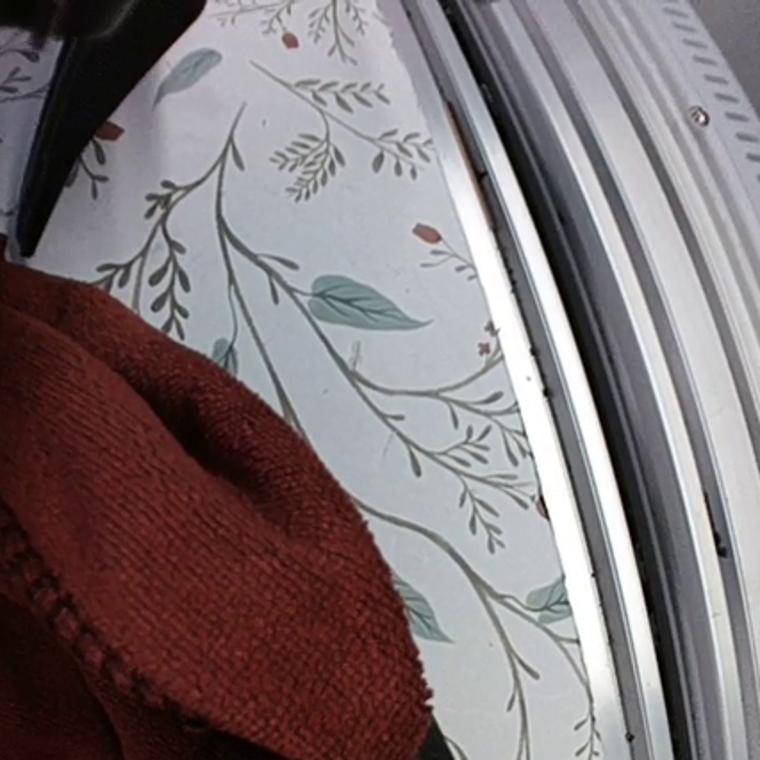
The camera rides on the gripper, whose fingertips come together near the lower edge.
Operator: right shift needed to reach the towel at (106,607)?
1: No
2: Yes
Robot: 1
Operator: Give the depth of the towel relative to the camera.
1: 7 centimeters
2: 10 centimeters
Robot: 1
